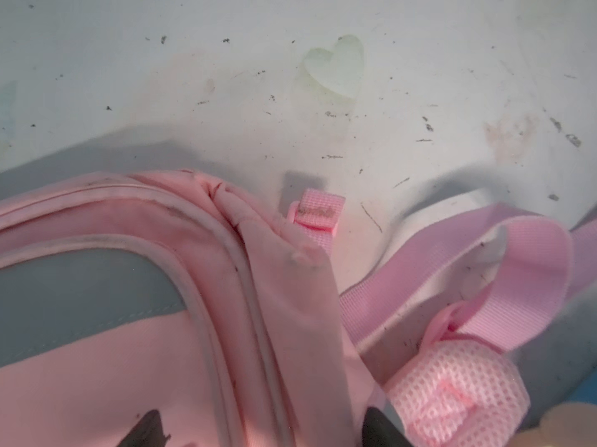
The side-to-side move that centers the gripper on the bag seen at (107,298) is 6.5 centimeters left.
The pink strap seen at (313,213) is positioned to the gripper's right.
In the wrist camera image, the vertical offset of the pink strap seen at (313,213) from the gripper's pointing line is 4.3 centimeters up.
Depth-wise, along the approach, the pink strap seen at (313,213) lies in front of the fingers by 7.6 centimeters.
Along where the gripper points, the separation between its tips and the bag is 4.1 centimeters.
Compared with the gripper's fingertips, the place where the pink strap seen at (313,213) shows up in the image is higher.
